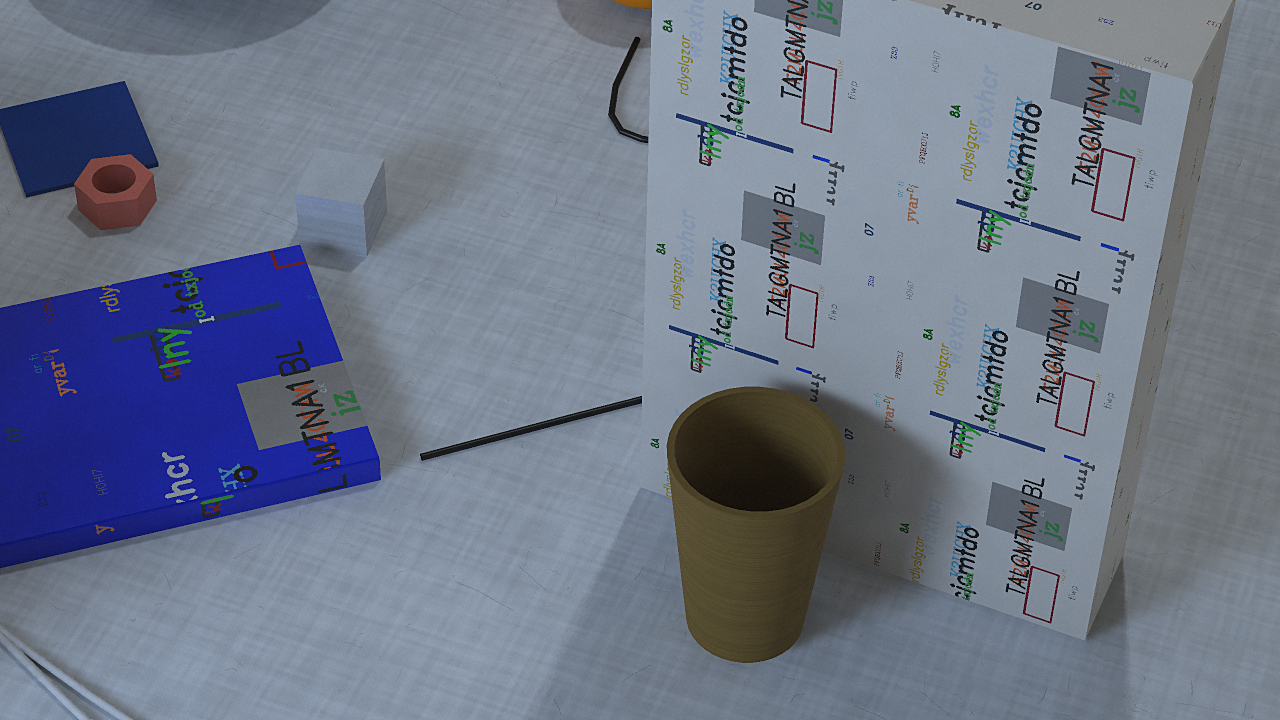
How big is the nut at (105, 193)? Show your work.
Physical size ≈ 3.6 cm
Edge pixels: (76, 197), (154, 187)
Size in pixels = √((154 − 76)² + (197 − 187)²) = 79 px
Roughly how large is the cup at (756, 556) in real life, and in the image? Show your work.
Physical size ≈ 11.5 cm
Edge pixels: (756, 387), (756, 661)
Size in pixels = 661 − 387 = 274 px
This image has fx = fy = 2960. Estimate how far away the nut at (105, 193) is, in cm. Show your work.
Depth = focal length × physical size / size in pixels = 2960 × 3.6 / 79 = 134.9 cm
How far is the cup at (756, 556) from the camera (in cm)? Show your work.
Depth = focal length × physical size / size in pixels = 2960 × 11.5 / 274 = 124.2 cm
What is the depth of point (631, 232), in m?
1.396
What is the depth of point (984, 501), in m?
1.195
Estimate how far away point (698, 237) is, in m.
1.164
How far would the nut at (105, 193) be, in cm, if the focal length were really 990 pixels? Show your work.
Depth = focal length × physical size / size in pixels = 990 × 3.6 / 79 = 45.1 cm
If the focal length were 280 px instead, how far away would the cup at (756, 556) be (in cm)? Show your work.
Depth = focal length × physical size / size in pixels = 280 × 11.5 / 274 = 11.8 cm
